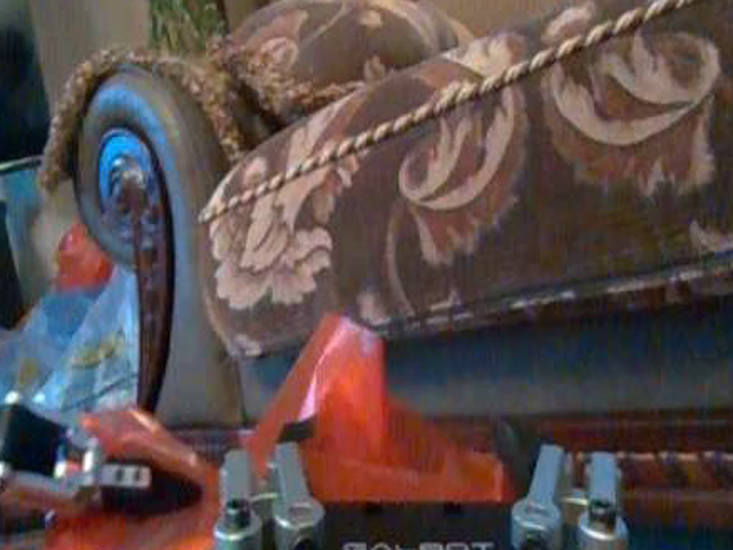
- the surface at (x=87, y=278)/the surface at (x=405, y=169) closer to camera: surface at (x=405, y=169)
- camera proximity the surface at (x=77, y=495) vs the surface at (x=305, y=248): surface at (x=77, y=495)
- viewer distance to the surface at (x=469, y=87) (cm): 51.9
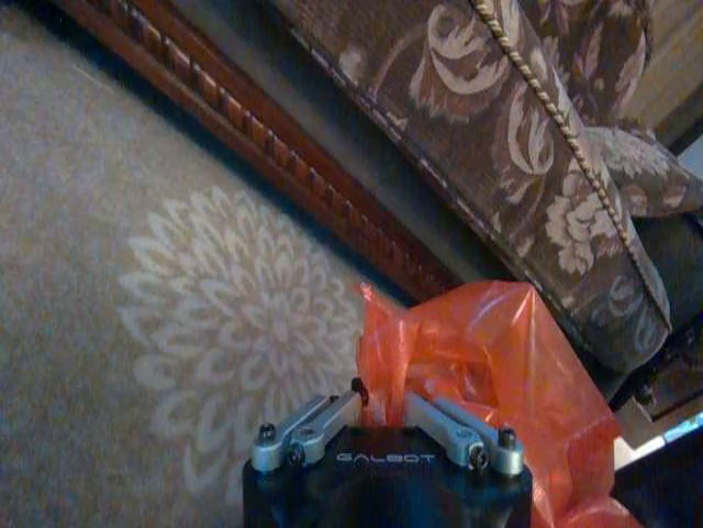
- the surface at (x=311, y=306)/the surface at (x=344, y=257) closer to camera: surface at (x=311, y=306)
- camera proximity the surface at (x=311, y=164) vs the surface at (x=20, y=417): surface at (x=20, y=417)
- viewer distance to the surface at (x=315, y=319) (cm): 63.3
